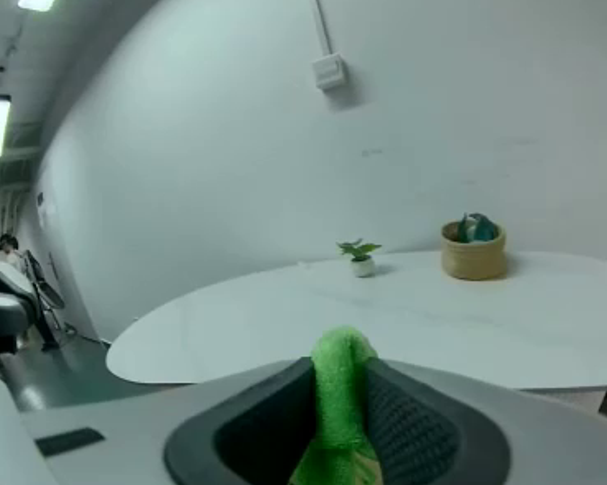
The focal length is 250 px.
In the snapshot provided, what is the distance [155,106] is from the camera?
104.7 cm

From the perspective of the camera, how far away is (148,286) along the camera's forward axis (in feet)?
4.81

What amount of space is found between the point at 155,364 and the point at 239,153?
28.88 inches

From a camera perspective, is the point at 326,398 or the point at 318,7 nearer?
the point at 326,398

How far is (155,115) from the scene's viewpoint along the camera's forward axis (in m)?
1.06

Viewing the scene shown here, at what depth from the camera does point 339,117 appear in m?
0.70

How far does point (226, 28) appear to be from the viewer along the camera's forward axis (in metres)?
0.78

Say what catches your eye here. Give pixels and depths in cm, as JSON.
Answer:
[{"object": "tabletop", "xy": [502, 316], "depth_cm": 30.0}, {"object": "cloth", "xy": [341, 405], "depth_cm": 9.6}]

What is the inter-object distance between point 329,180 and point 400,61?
41.7 cm

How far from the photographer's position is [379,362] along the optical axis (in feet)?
0.32

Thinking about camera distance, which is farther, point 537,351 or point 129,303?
point 129,303

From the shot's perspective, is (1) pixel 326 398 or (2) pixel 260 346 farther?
(2) pixel 260 346

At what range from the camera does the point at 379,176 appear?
69.7 cm

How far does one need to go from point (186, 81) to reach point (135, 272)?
47.36 inches

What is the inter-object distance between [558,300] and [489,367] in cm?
20.2

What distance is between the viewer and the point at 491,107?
501 mm

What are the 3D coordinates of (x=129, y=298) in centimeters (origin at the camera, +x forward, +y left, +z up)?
(167.0, 130.4, -41.3)

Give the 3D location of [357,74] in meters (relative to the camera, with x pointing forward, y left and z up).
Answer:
(0.640, -0.150, 0.503)
